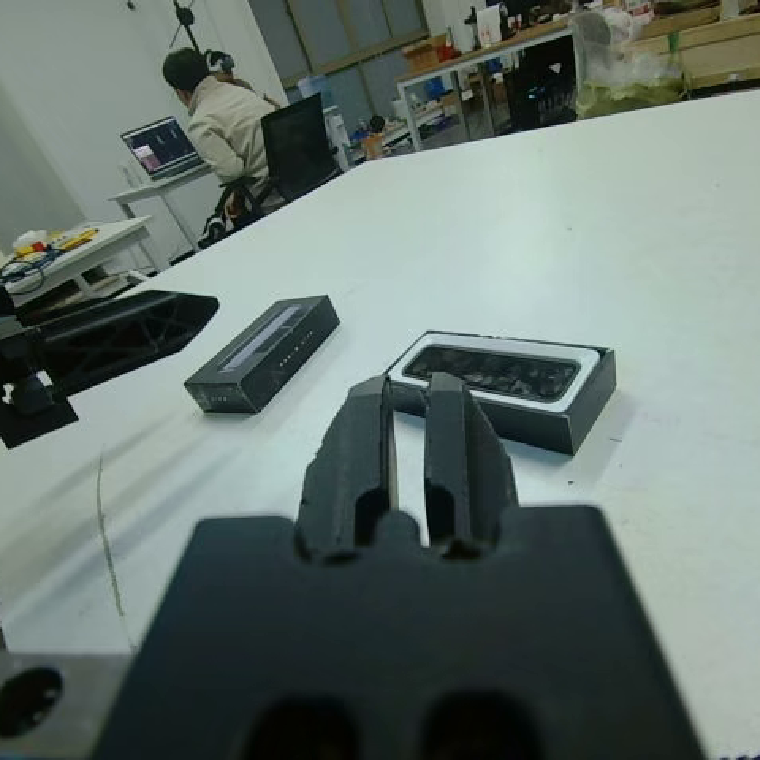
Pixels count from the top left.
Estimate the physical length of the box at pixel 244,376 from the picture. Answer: roughly 12cm
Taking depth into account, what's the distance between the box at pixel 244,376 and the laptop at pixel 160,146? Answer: roughly 299cm
